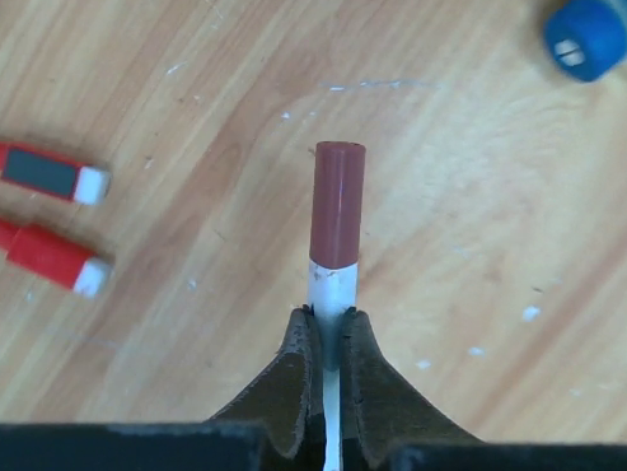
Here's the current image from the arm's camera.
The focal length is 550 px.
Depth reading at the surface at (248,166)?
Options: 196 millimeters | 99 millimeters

196 millimeters

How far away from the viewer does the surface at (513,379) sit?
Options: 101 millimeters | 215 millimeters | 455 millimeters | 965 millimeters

215 millimeters

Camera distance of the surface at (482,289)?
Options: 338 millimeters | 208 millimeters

208 millimeters

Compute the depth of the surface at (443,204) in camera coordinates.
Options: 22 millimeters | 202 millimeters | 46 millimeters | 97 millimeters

202 millimeters

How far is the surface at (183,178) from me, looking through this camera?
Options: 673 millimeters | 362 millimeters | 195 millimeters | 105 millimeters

195 millimeters

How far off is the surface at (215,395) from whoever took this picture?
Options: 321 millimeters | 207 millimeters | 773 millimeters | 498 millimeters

207 millimeters

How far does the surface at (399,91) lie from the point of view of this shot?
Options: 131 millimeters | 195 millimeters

195 millimeters

